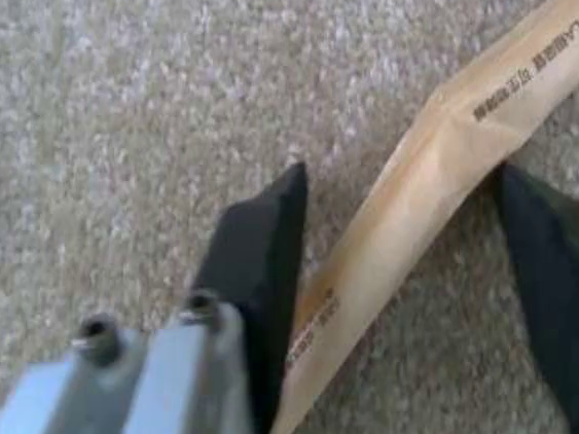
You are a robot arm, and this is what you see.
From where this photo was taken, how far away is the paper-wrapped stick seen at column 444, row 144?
roughly 11 centimetres
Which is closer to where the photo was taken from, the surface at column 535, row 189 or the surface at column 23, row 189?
the surface at column 535, row 189
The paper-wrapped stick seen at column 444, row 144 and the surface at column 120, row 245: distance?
roughly 8 centimetres
